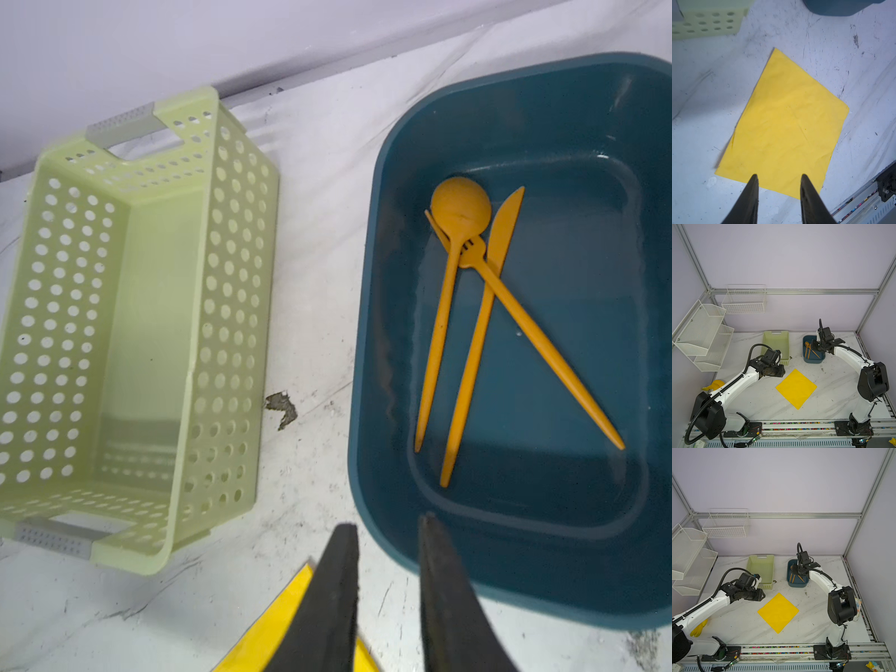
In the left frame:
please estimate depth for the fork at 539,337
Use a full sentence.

By my estimate, the fork at 539,337 is 22.6 centimetres from the camera.

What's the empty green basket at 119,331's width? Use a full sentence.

The empty green basket at 119,331 has a width of 22.1 centimetres.

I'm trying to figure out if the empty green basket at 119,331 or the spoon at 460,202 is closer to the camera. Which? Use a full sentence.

Weighing the empty green basket at 119,331 against the spoon at 460,202 for camera distance, the nearer is the spoon.

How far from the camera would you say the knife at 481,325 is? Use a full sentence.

From where the picture was taken, the knife at 481,325 is about 24.2 centimetres away.

